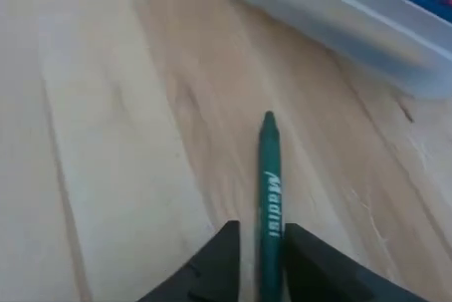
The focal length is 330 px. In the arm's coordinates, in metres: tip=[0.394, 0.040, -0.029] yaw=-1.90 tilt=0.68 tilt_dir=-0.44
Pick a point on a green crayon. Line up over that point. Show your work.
Green crayon: at (267, 203)
Going straight down, the gripper lands at: (262, 237)
Offset right in the image ≈ -0.002 m
Offset up in the image ≈ 0.007 m
Image right, in the arm's axes = (cos(yaw), sin(yaw)) = (cos(-1.90), sin(-1.90)) = (-0.323, -0.946)
Image up, in the arm's axes = (-sin(yaw), cos(yaw)) = (0.946, -0.323)
Move = offset right * image right + offset up * image up = -0.002 * (-0.323, -0.946) + 0.007 * (0.946, -0.323) = (0.007, 0.000) m
Target = tip + move = (0.394, 0.040) + (0.007, 0.000) = (0.401, 0.040) m
Length of the move = sqrt(0.007^2 + 0.000^2) = 0.007 m
Already lined up (within 0.02 m)? 0.007 < 0.02, so yes
